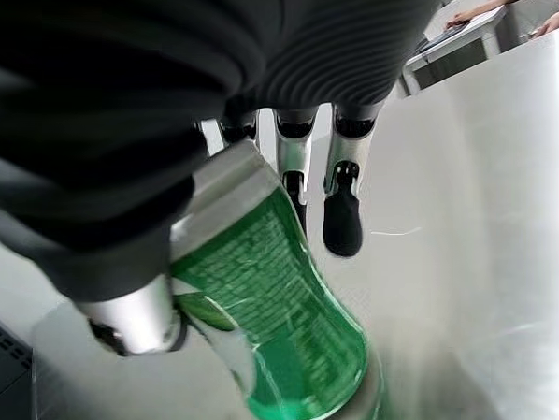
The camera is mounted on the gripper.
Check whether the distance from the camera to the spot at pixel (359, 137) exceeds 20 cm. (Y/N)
N
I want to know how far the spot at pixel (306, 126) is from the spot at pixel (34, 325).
63.1 cm
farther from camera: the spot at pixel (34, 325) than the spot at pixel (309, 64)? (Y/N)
Y
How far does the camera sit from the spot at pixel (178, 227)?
8.0 cm
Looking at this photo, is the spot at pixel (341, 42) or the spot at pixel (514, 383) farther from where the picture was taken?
the spot at pixel (514, 383)
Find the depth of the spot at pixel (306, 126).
12.4 cm
